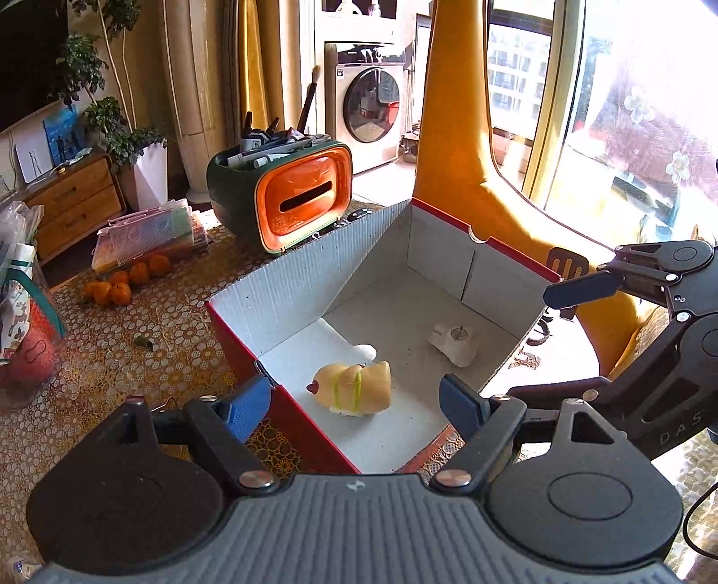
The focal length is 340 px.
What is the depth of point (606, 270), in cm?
17.1
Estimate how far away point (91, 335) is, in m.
0.374
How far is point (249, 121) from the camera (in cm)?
42.7
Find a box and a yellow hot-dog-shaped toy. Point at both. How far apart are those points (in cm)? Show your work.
Box: pixel (407, 268), depth ~ 47.2 cm
Yellow hot-dog-shaped toy: pixel (357, 390), depth ~ 28.2 cm
Difference across the image ~ 14.1 cm
Depth difference = 47.2 - 28.2 = 19.0 cm
Distance = sqrt(difference across the image**2 + depth difference**2) = sqrt(14.1**2 + 19.0**2) = 23.7 cm
